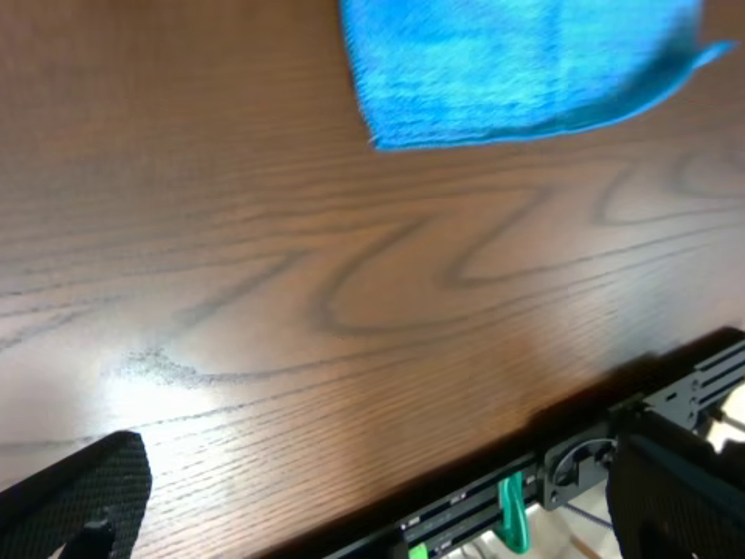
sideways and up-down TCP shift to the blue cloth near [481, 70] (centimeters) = right: 6.7, up: 5.2
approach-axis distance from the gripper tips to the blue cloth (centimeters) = 26.4
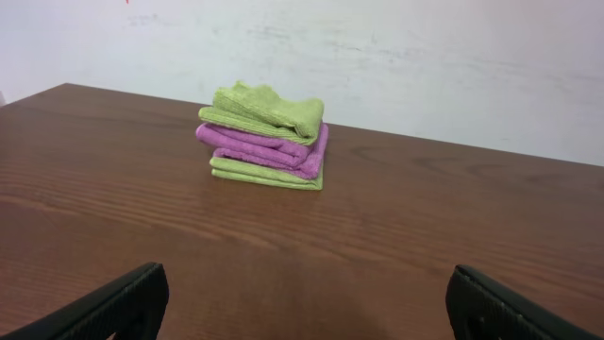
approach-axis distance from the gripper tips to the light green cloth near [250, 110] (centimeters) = 31.1
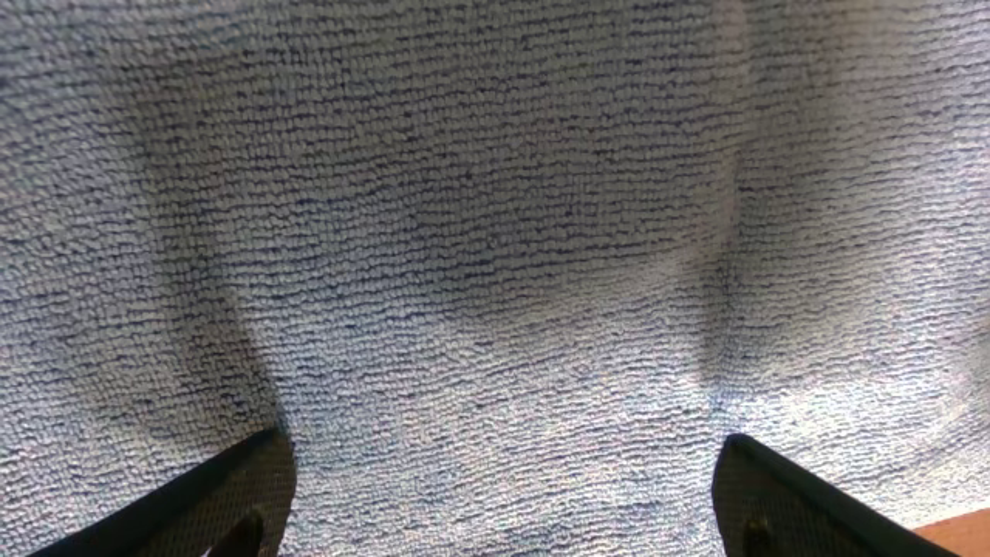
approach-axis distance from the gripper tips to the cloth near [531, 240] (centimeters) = 1.8
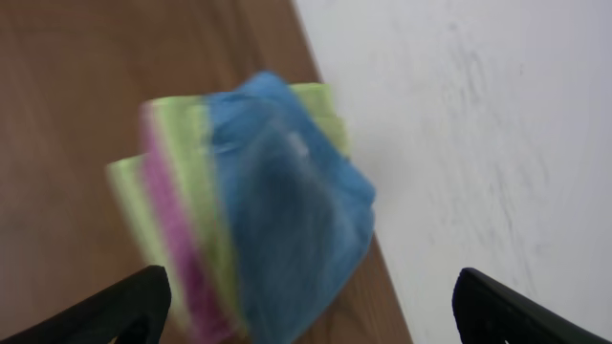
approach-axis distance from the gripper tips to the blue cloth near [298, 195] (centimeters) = 11.5
